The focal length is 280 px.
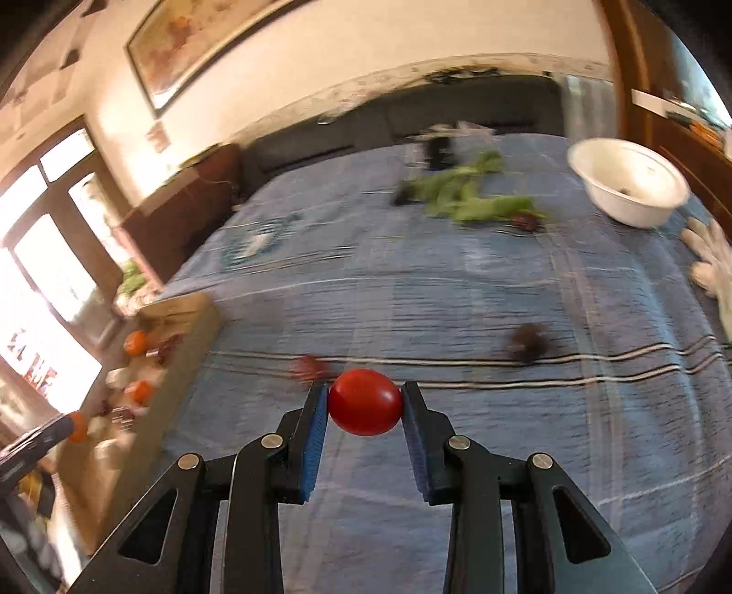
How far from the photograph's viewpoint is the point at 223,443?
0.579 feet

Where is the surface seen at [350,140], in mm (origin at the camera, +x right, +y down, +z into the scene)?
(-53, -821, 1136)

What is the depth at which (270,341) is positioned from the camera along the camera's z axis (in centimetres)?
23.8

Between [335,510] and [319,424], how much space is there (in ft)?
0.24

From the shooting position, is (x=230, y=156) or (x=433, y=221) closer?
(x=433, y=221)

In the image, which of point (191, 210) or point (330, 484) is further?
point (191, 210)

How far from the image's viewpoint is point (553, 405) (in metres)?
0.12

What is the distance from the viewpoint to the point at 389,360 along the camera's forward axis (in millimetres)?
185

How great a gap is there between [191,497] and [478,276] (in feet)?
0.71

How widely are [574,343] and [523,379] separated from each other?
0.04 meters

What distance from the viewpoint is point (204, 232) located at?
1.40m

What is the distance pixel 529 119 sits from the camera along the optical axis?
0.78m

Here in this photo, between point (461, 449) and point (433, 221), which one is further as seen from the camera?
point (433, 221)

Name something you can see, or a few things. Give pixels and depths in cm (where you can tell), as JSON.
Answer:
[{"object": "glove", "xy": [714, 269]}, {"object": "tabletop", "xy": [458, 292], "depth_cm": 19.4}, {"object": "bowl", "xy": [629, 185]}, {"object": "tomato", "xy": [365, 408], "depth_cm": 10.9}]

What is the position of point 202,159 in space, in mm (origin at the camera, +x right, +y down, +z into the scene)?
(-979, -959, 1332)

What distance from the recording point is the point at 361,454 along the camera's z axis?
14.6 centimetres

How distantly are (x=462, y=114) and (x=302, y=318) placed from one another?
3.783 feet

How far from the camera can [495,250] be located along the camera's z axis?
211mm
